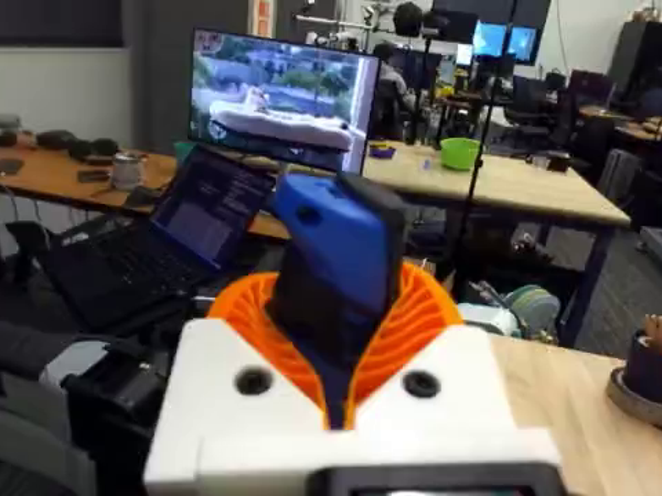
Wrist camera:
Query: distance camera the spot at pixel x=54, y=109
In meters, please. Roughly is fine.
Result: About 2.8 m
Query: Point to a lit monitor. If it isn't there, say 'not visible'.
Result: x=283, y=88
Query: I'm trying to figure out if the spot at pixel x=111, y=142 or the spot at pixel x=644, y=453 is closer to the camera. Which?
Result: The spot at pixel x=644, y=453
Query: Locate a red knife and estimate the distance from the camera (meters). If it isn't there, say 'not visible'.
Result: not visible
